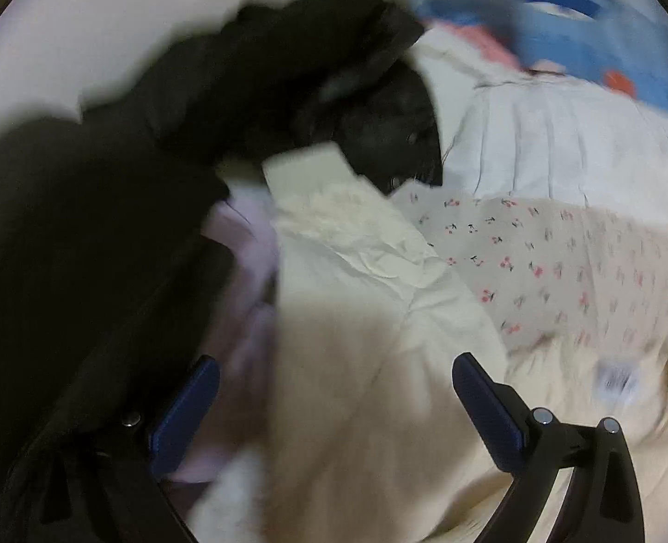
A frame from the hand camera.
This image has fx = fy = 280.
### Distance of the floral bedsheet at (564, 256) from the lens? Reply in plain English.
Maybe 22.8 cm.

